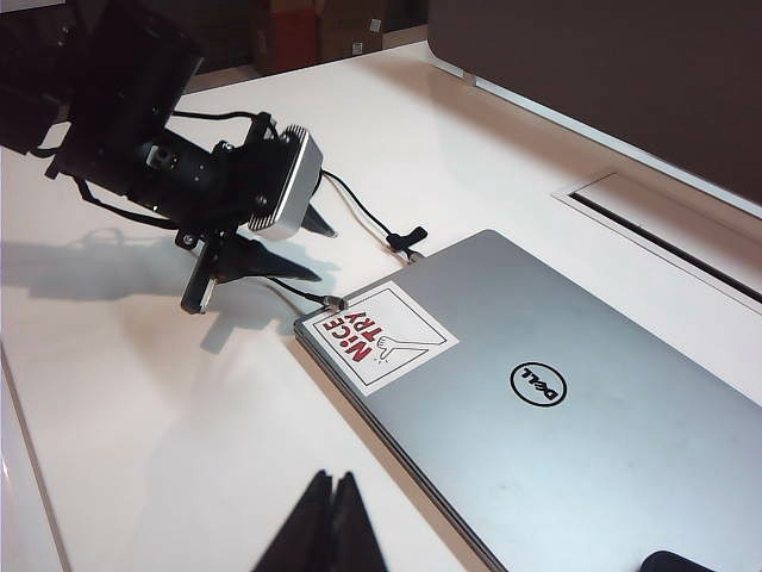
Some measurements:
What is the distance that the fingertips are from the red-lettered sticker at pixel (x=372, y=337)? A rough figure will do.
Answer: 33 cm
